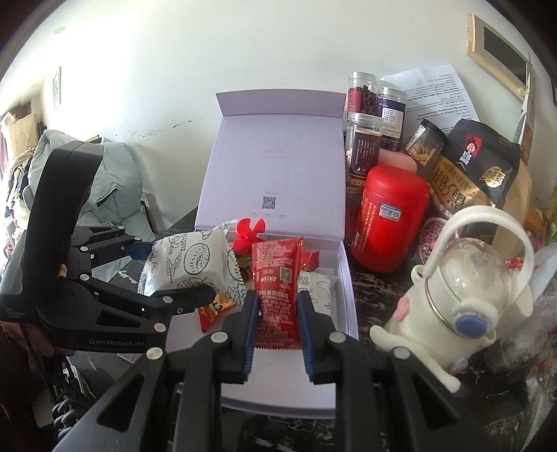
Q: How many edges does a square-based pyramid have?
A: Eight edges
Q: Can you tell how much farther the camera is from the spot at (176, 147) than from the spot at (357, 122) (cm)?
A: 34.0
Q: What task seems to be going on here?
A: Moving packets into or out of a box
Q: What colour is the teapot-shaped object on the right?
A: It is cream or off-white.
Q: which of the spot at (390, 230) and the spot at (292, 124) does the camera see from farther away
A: spot at (292, 124)
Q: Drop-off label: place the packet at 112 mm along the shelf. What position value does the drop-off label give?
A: The label gives 112 mm.
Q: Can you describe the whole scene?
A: A black gripper reaches over an open pale box on a dark patterned surface, with a shiny red packet at its fingers. The box holds several small items, and to its right are jars, a red canister, a dark pouch and a teapot-shaped object. A grey garment is in the background on the left, in front of a pale wall.
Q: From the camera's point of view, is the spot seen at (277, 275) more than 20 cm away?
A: no
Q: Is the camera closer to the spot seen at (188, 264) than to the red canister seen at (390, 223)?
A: yes
